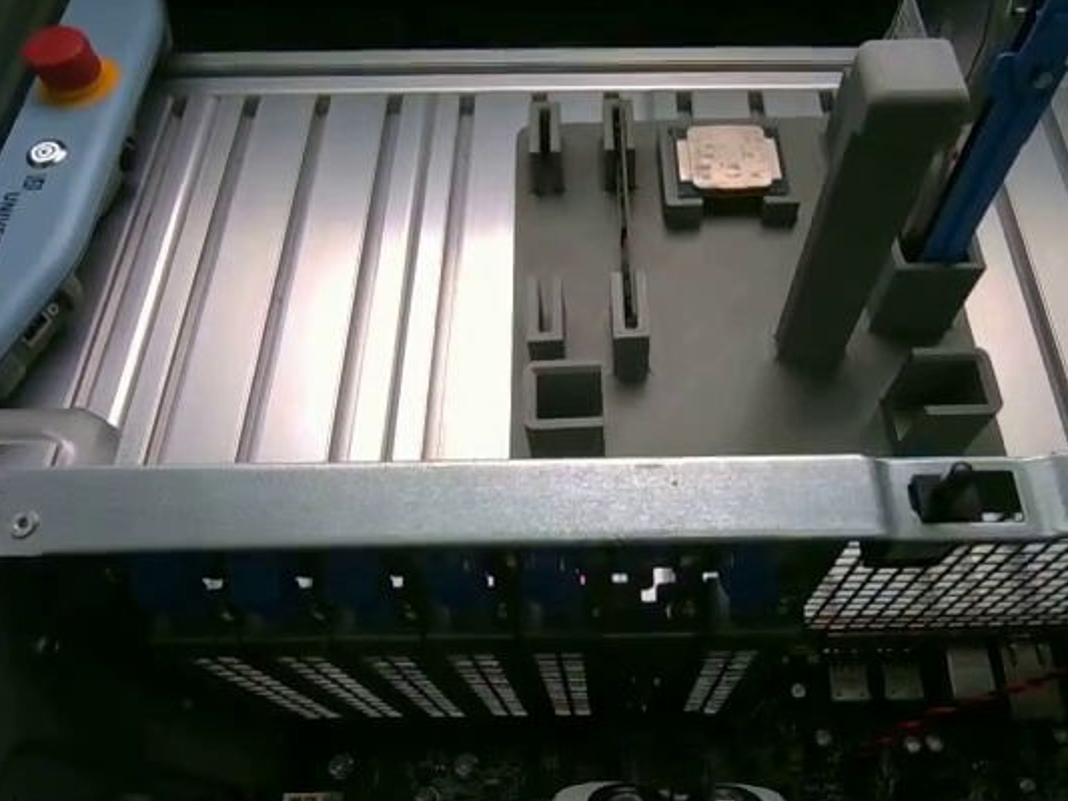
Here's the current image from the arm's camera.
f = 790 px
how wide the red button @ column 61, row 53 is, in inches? 1.1 in
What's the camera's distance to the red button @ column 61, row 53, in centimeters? 37.3 cm
